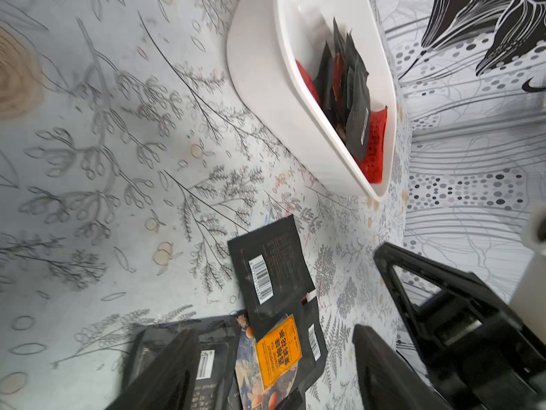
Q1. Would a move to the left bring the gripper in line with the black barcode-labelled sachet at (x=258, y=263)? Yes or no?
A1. yes

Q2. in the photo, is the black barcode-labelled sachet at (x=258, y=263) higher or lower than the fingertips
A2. higher

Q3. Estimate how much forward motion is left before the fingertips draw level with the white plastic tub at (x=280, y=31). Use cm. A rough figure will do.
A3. 9 centimetres

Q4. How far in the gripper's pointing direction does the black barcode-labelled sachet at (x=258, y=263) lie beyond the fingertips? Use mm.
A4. 95 millimetres

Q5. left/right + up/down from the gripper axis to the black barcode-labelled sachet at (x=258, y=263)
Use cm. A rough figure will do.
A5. 1 centimetre left / 4 centimetres down

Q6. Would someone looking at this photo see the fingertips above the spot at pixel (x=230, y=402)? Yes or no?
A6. yes

